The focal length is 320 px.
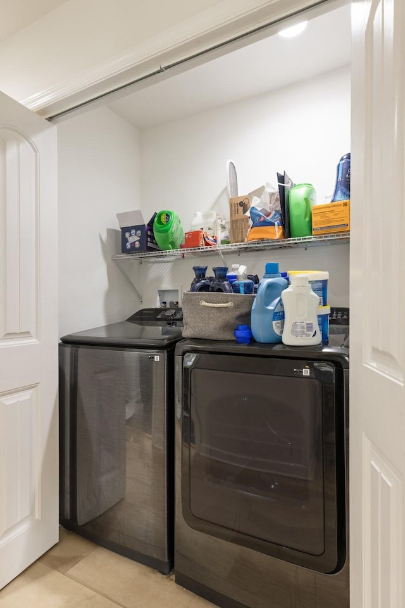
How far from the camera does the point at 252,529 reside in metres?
1.23

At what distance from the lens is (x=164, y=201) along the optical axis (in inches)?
100.0

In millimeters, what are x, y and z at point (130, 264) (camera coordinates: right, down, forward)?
(-561, -306, 2512)

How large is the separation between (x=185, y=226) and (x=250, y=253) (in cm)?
56

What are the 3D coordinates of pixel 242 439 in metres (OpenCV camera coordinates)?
(0.15, 0.52, 1.24)

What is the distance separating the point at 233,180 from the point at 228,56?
2.23ft

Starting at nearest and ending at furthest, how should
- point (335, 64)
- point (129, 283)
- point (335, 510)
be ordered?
point (335, 510) → point (335, 64) → point (129, 283)

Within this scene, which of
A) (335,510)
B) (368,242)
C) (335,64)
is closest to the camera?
(368,242)

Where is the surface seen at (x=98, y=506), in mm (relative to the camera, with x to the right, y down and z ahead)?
(-509, 991, 1587)

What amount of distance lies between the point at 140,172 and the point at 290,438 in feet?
7.54

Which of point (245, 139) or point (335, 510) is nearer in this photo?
point (335, 510)

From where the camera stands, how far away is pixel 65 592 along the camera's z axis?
1.36m

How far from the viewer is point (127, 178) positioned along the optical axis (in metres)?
2.50

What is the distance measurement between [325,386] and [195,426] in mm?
553

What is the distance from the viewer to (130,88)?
1.42 m

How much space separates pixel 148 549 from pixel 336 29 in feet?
8.83

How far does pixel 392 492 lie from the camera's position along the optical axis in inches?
25.5

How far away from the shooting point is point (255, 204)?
73.6 inches

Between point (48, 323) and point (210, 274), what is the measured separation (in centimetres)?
117

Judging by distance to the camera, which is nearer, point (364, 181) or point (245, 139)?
point (364, 181)

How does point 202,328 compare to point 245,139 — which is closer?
point 202,328

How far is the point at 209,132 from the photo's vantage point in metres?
2.37

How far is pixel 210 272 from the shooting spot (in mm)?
2359
